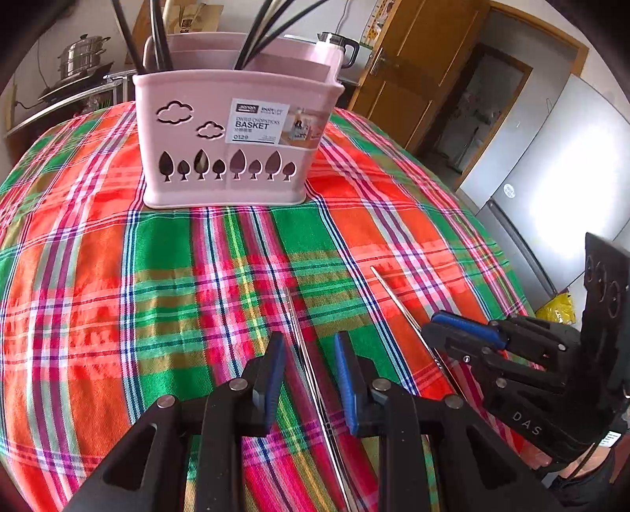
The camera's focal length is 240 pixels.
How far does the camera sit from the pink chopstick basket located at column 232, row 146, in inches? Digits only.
5.8

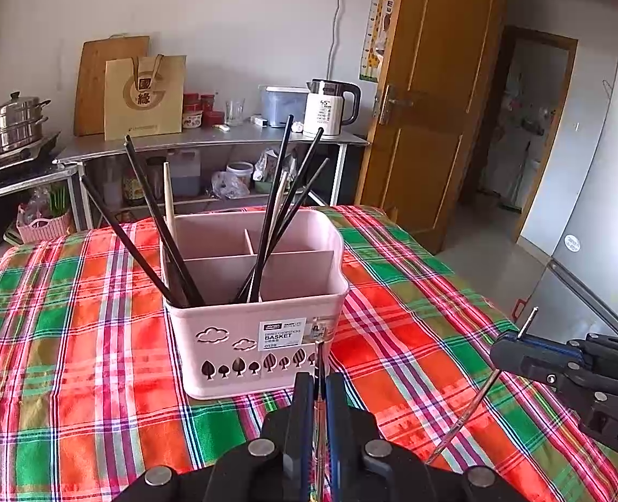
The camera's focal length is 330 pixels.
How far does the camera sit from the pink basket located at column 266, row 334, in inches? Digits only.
10.3

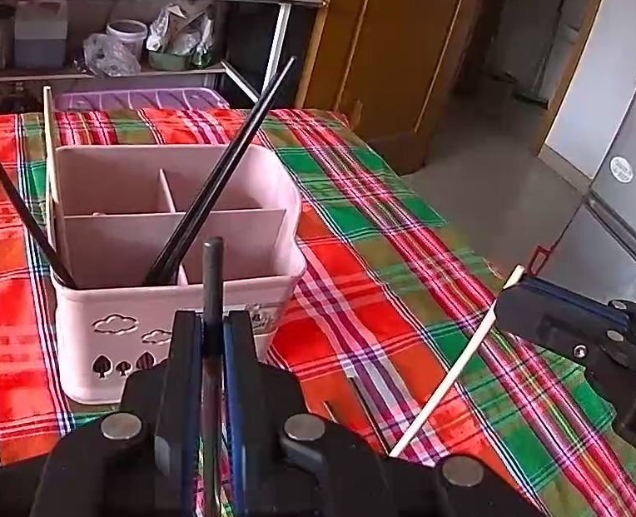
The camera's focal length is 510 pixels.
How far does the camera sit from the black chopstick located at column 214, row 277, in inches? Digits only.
5.3

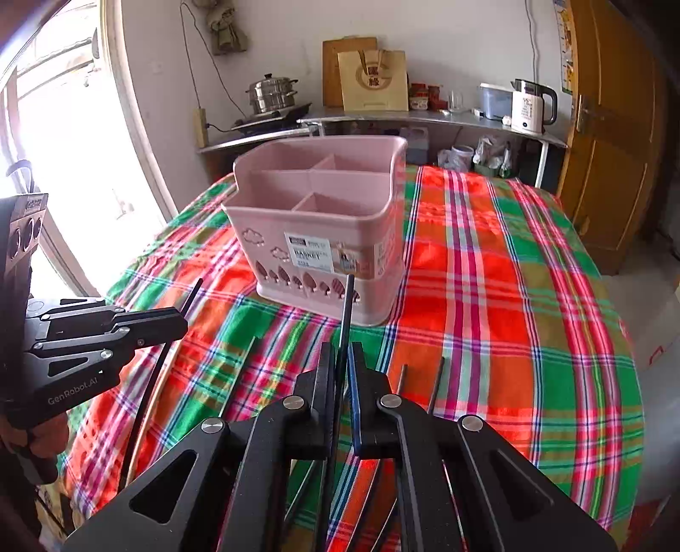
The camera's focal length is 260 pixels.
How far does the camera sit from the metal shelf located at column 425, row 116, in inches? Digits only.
35.1

